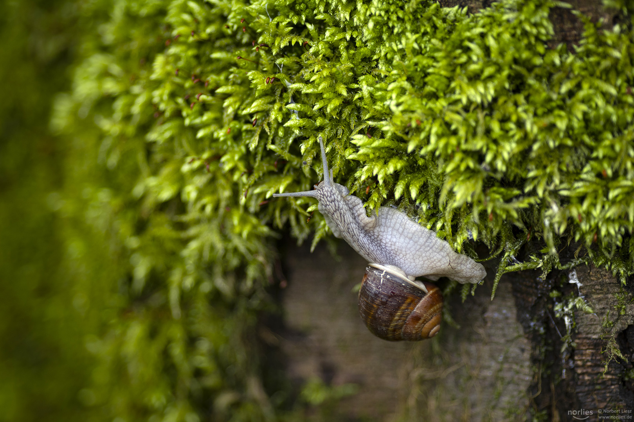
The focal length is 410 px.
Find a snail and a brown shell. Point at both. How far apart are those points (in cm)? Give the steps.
Snail: pixel (393, 261), depth ≈ 16.2 cm
Brown shell: pixel (398, 307), depth ≈ 15.4 cm
Gap in the image plane ≈ 1.6 cm
Depth gap = 16.2 − 15.4 = 0.8 cm
Distance = √(gap in the image plane² + depth gap²) = √(1.6² + 0.8²) = 1.8 cm
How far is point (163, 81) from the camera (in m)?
0.188
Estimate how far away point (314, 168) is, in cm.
16.8
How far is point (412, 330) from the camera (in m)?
0.158
